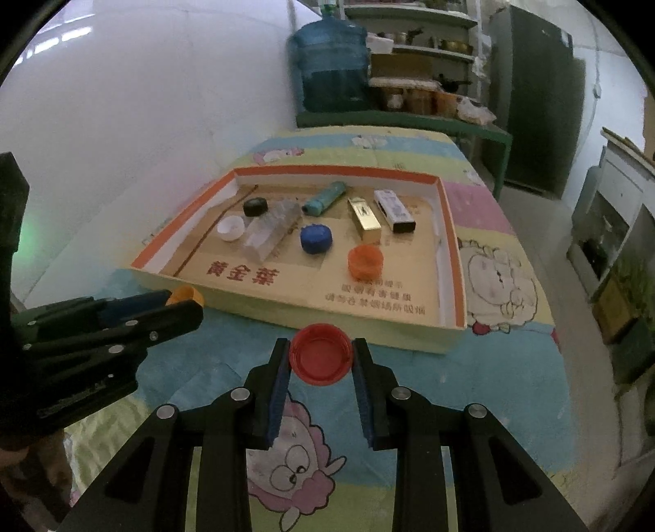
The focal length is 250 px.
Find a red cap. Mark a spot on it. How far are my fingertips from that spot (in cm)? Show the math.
Where the fingertips would meet: at (325, 349), depth: about 12.9 cm
Red cap: at (321, 350), depth: about 11.7 cm
Ahead = object depth - fingertip depth = 11.7 - 12.9 = -1.2 cm
Right of the fingertips: about -0.2 cm
Down from the fingertips: about -0.3 cm
Total distance = sqrt(ahead^2 + right^2 + down^2) = sqrt((-1.2)^2 + (-0.2)^2 + (-0.3)^2) = 1.3 cm
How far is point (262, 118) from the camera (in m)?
0.58
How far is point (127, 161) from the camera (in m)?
0.25
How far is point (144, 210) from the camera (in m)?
0.30
